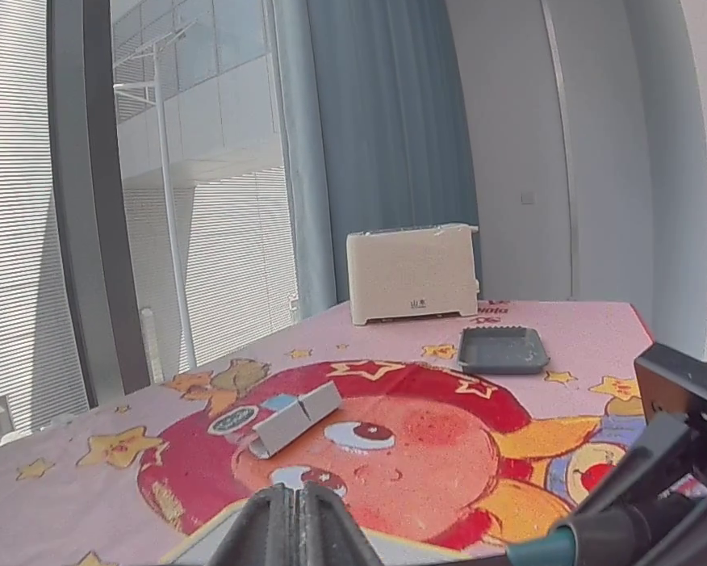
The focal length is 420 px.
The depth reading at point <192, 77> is 104.3cm.
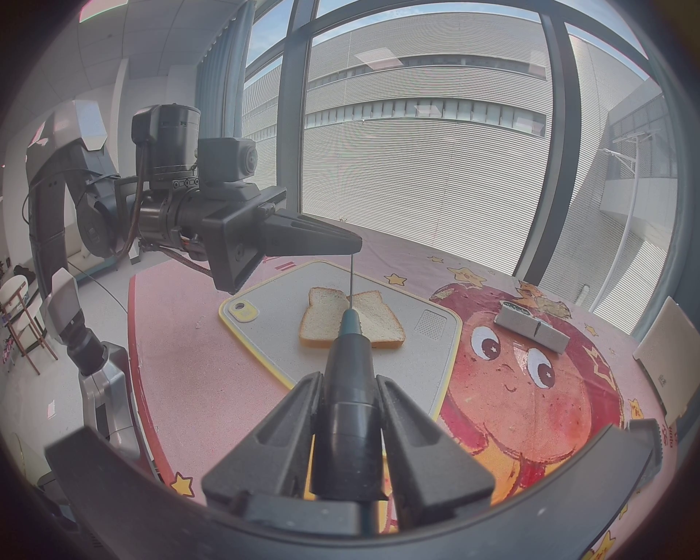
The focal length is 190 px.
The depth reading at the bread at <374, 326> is 18.9cm.
